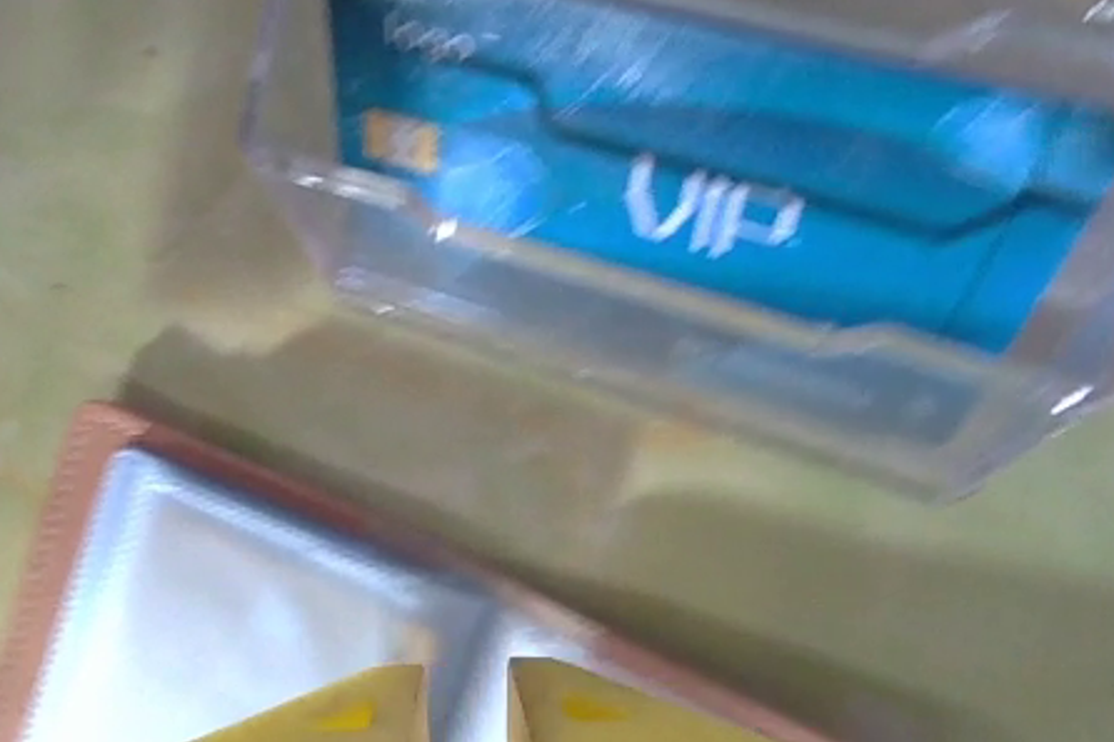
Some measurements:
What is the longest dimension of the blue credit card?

I'd say 91 mm.

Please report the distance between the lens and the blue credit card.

Its depth is about 113 mm.

